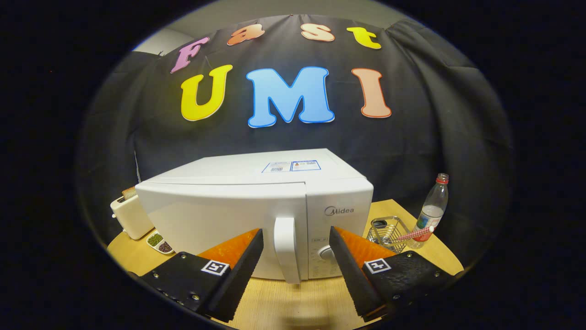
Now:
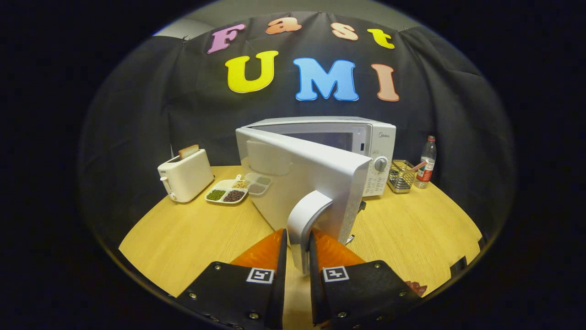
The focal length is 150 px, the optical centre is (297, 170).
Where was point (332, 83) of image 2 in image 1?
[296, 100]
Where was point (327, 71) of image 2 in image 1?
[289, 84]
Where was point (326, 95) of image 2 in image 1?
[288, 118]
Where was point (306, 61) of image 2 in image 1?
[263, 73]
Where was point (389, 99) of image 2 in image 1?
[378, 115]
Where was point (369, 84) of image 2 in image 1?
[349, 96]
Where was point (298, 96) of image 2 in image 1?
[251, 122]
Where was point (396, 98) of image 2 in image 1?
[387, 113]
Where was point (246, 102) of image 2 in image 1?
[197, 132]
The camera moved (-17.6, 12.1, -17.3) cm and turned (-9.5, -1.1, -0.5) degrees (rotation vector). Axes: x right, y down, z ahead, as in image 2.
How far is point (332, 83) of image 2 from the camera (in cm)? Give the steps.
Match in image 1: (296, 100)
Lens distortion: too large to triangulate
Estimated depth ≈ 64.7 cm
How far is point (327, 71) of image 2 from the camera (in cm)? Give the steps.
Match in image 1: (289, 84)
Lens distortion: too large to triangulate
Estimated depth ≈ 61.8 cm
